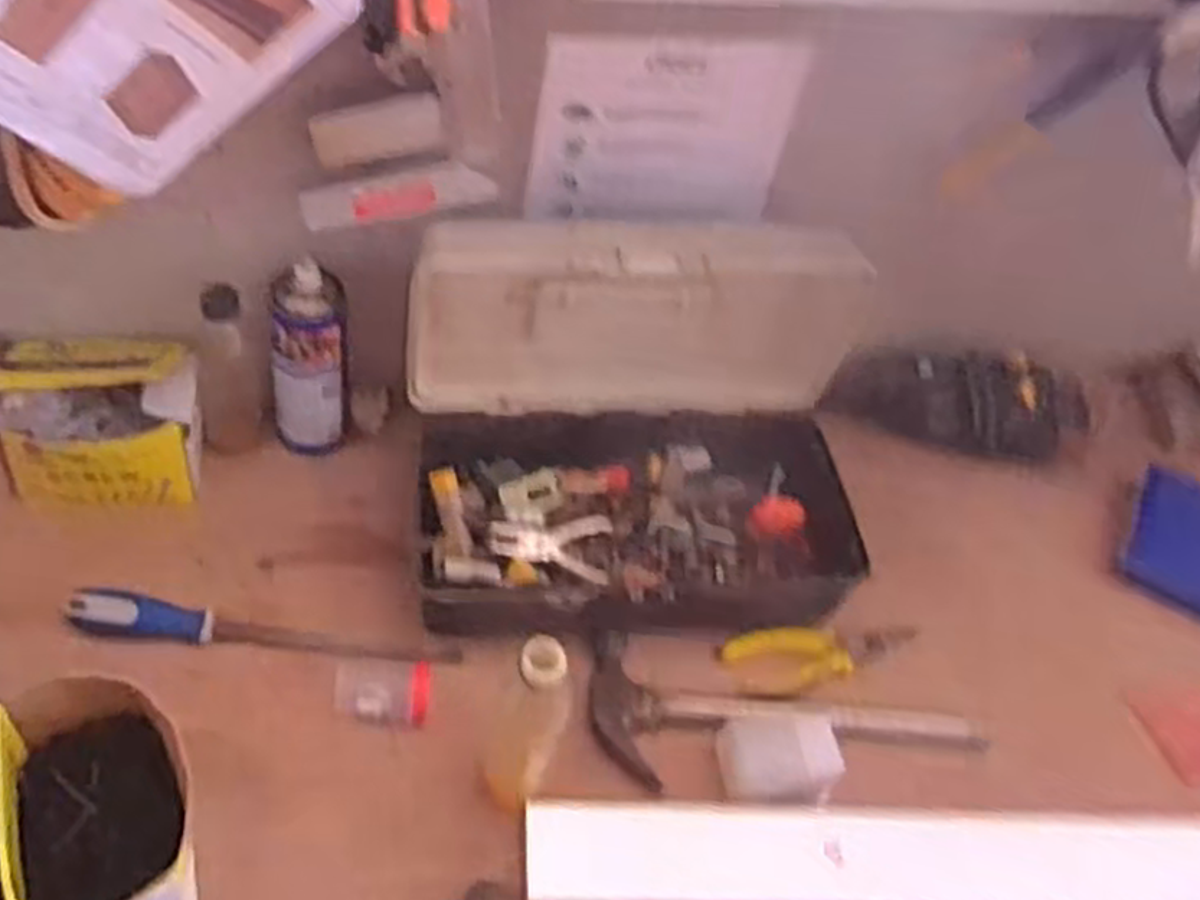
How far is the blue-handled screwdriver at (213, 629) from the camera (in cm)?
86.1
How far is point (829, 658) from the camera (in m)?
0.89
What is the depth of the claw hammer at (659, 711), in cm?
83.7
